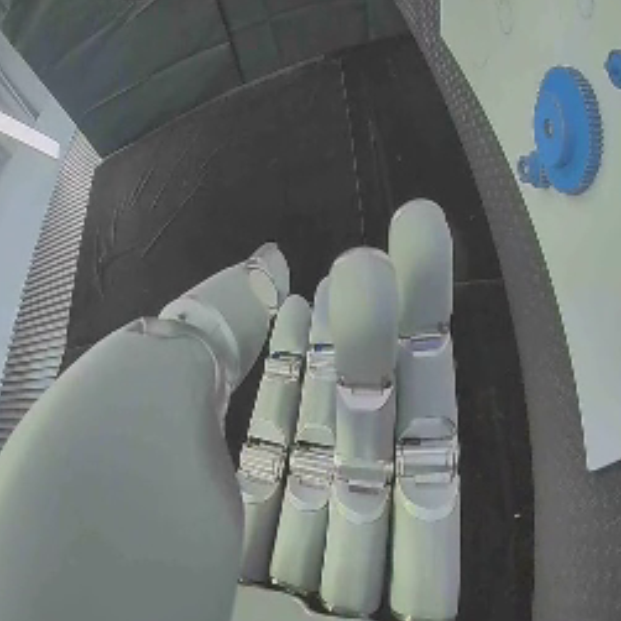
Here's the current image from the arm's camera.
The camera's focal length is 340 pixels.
Input: Quick one: depth of point (233, 82)? Reply in plain English.
Output: Roughly 1.3 m from the viewpoint.
Input: How far off is point (233, 82) from point (157, 176)? Reply in plain English.
Output: roughly 0.5 m
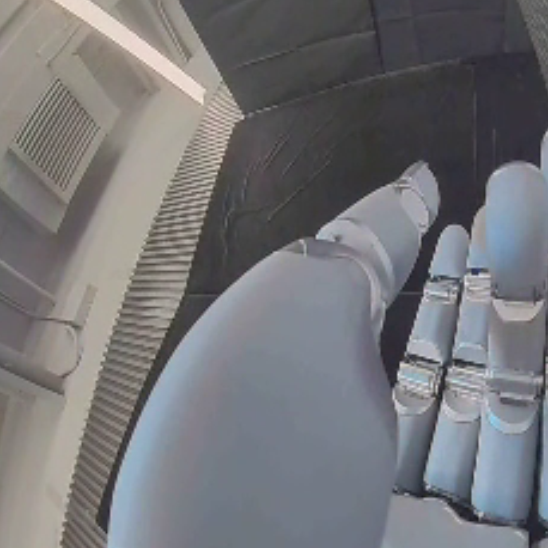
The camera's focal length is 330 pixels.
Input: Quick one: depth of point (331, 89)? Reply in plain English.
Output: Roughly 1.4 m from the viewpoint.
Input: How far off is point (288, 123) from point (247, 89)? Reply in plain English.
Output: roughly 0.3 m
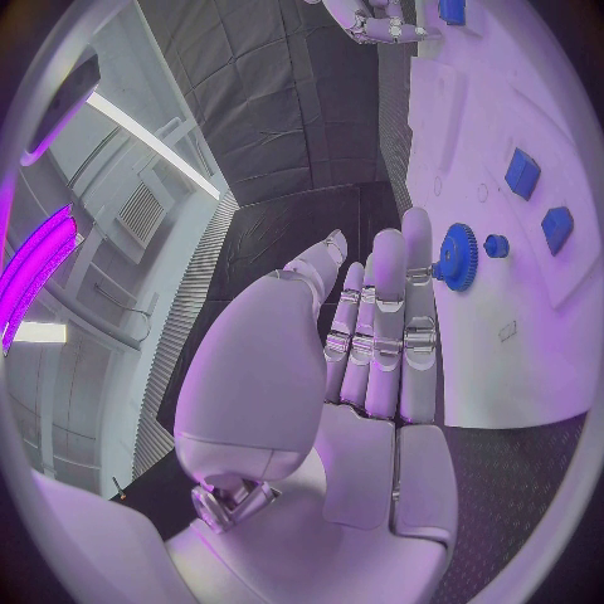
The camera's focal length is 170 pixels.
Input: Quick one: depth of point (173, 288)? Reply in plain English.
Output: Roughly 1.6 m from the viewpoint.
Input: How far off is point (296, 152) from point (170, 327)? Reply in plain English.
Output: roughly 1.7 m
